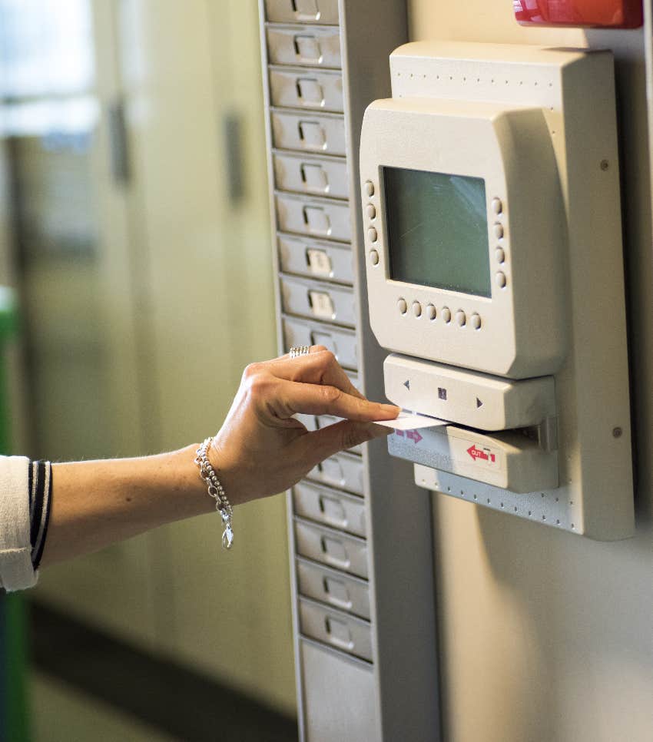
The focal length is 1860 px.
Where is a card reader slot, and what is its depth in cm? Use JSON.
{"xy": [482, 455], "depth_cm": 129.1}
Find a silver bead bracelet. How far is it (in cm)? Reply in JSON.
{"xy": [216, 491], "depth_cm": 142.1}
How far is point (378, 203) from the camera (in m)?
1.33
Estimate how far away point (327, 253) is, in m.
1.44
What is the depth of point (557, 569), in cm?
136.2
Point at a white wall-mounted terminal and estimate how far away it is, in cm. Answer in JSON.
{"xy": [502, 276], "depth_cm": 123.9}
